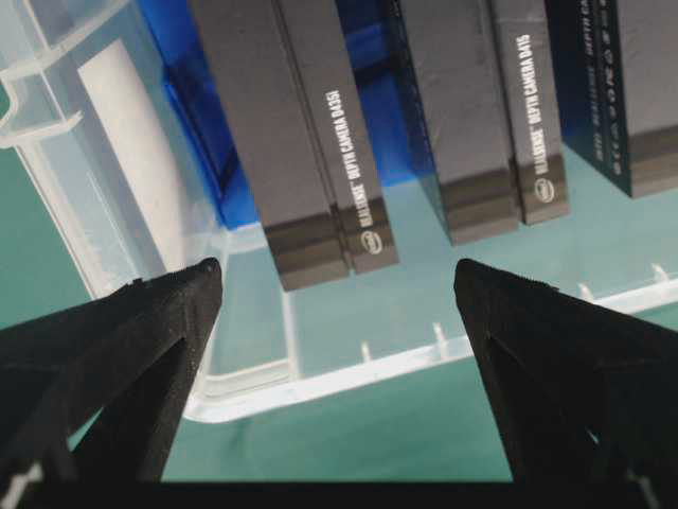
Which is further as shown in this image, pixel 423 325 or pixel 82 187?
pixel 423 325

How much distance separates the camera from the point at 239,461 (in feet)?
1.611

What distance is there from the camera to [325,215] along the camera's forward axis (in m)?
0.287

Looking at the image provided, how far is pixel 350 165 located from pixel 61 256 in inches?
8.43

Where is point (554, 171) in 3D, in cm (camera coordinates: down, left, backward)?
(-3.3, -9.5, -28.2)

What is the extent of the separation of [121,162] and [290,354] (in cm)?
10.2

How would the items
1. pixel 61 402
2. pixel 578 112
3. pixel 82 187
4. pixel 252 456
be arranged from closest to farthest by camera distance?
pixel 61 402, pixel 82 187, pixel 578 112, pixel 252 456

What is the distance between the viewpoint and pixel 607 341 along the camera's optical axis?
101mm

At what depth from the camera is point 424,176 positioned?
1.090 feet

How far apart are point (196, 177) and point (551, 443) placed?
0.826ft

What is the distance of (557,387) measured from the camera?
102 millimetres

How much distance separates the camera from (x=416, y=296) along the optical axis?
0.945 ft

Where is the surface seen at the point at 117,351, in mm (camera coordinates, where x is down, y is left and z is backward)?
(17, 34, -110)

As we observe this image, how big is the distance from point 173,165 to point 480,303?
0.669 ft

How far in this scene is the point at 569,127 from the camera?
345 millimetres

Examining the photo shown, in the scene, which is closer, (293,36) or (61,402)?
(61,402)

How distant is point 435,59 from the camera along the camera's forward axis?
261 millimetres

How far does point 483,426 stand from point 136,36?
357 mm

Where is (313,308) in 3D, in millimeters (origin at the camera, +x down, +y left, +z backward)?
(26, 7, -301)

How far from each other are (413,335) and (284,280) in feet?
0.213

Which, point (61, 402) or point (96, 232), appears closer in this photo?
point (61, 402)

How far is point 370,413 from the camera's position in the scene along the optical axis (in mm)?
481

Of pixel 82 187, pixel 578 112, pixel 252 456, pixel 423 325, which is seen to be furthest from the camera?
pixel 252 456
